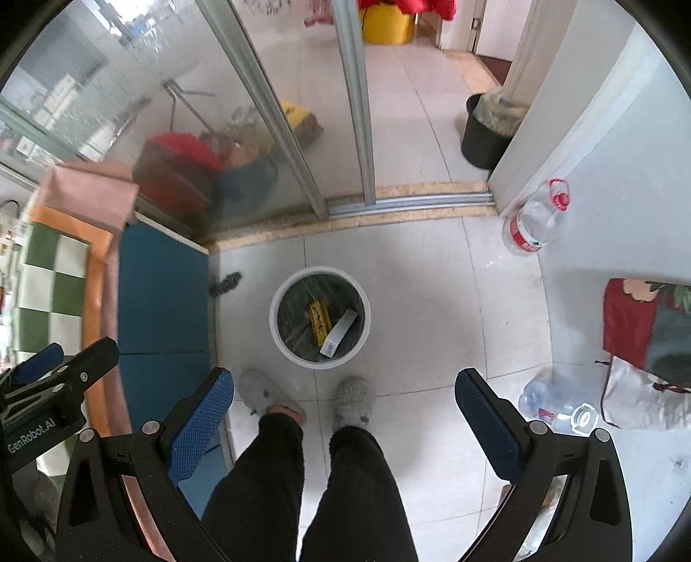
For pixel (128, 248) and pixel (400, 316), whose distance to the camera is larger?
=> I think pixel (400, 316).
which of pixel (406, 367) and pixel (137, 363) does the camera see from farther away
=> Pixel (406, 367) is farther.
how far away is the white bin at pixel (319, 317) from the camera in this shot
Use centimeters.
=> Roughly 83 centimeters from the viewpoint.
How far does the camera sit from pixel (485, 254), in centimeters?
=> 90 centimeters, roughly.
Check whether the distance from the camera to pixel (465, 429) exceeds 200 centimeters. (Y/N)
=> N
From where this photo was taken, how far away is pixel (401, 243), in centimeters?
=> I'd estimate 95 centimeters.
